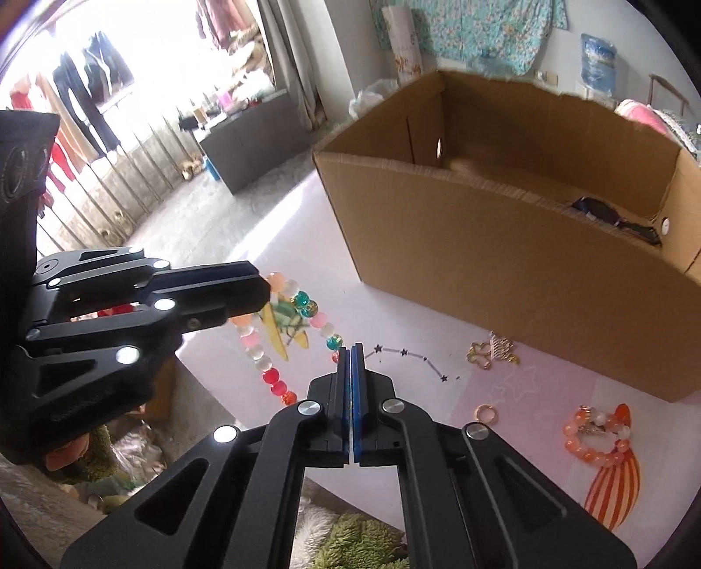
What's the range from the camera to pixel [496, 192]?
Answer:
Approximately 90 millimetres
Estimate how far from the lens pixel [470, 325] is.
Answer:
Approximately 177 millimetres
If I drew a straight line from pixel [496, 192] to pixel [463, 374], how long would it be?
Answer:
Approximately 119 millimetres
